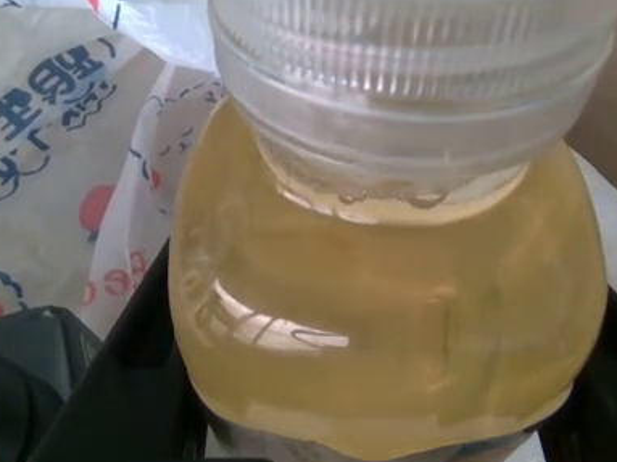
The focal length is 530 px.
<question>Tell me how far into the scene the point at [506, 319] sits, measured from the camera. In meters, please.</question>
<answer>0.071 meters</answer>
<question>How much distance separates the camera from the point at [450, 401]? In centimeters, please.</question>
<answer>6.9 centimeters</answer>
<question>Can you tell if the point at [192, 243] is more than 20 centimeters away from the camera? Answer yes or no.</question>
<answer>No</answer>
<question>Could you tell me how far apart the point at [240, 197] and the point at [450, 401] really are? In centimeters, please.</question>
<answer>4.0 centimeters</answer>
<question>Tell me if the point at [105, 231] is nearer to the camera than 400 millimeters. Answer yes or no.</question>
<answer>Yes</answer>
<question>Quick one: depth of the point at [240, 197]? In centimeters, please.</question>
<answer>7.7 centimeters</answer>
